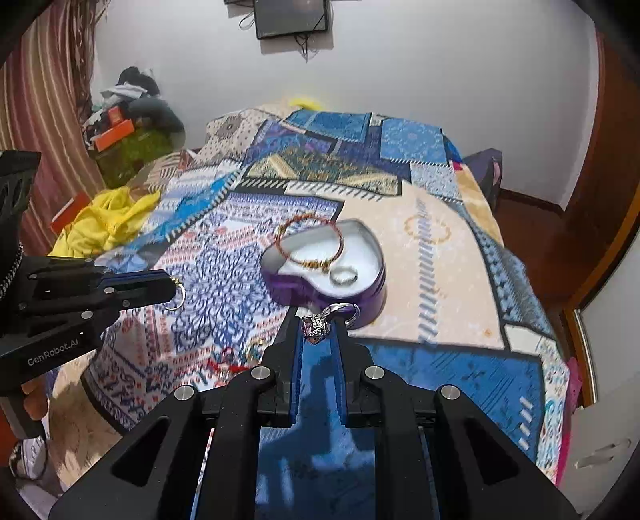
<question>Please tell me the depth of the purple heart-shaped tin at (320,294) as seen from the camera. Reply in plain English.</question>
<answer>Somewhere near 162 mm.</answer>
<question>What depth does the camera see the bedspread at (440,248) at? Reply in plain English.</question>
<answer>222 mm, roughly.</answer>
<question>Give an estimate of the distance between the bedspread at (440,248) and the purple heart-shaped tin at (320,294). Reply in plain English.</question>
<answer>Estimated: 140 mm.</answer>
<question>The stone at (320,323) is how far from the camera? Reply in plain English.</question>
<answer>The depth is 132 mm.</answer>
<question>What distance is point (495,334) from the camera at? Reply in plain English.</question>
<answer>Depth: 141 mm.</answer>
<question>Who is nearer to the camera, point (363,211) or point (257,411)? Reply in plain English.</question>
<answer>It looks like point (257,411) is nearer.</answer>
